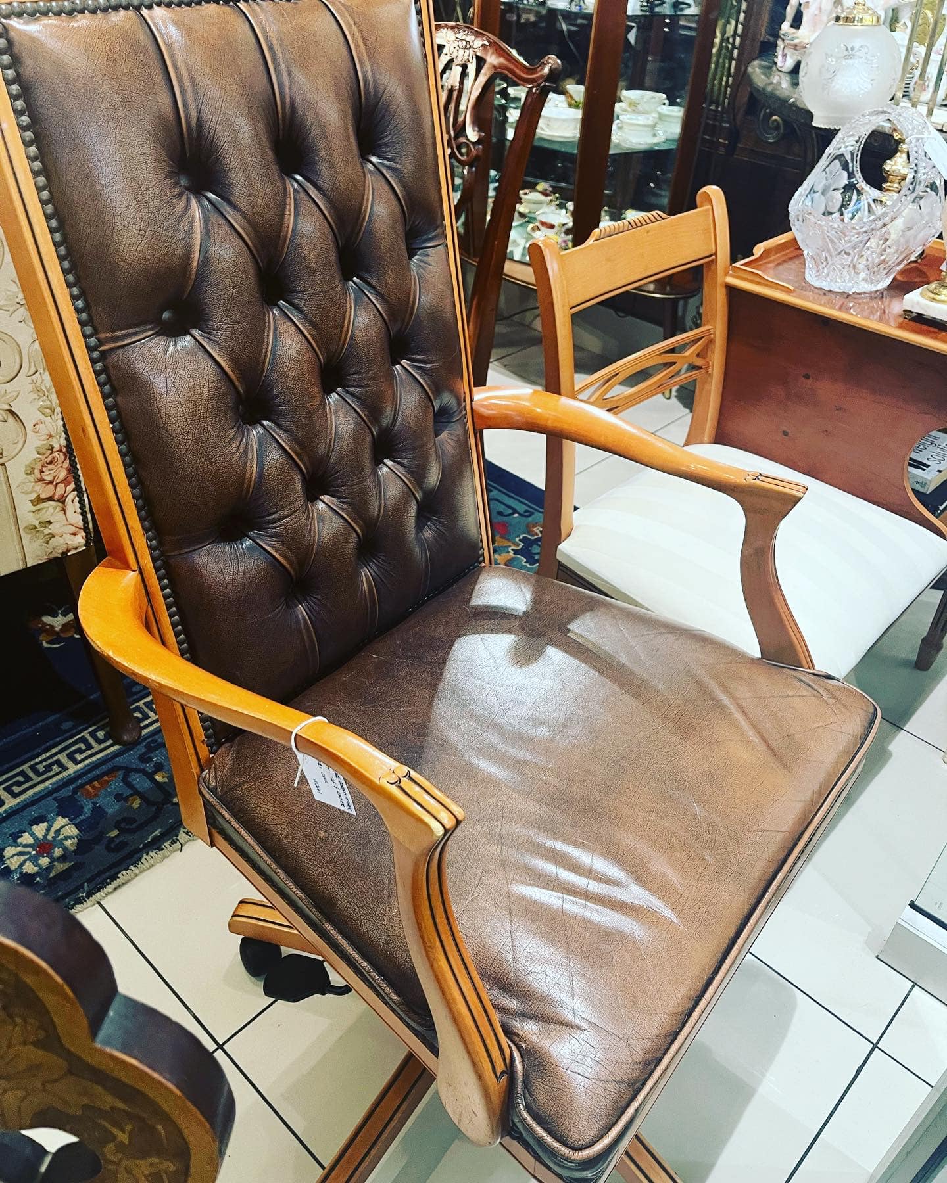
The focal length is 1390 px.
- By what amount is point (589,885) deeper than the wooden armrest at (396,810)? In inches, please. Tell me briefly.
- 5.3 inches more distance.
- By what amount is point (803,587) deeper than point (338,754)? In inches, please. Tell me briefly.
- 16.4 inches more distance.
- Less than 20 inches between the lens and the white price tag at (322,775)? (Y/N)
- N
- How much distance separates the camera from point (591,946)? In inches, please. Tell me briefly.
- Roughly 38.5 inches from the viewpoint.
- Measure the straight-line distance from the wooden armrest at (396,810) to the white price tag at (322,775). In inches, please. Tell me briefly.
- Close to 2.9 inches.
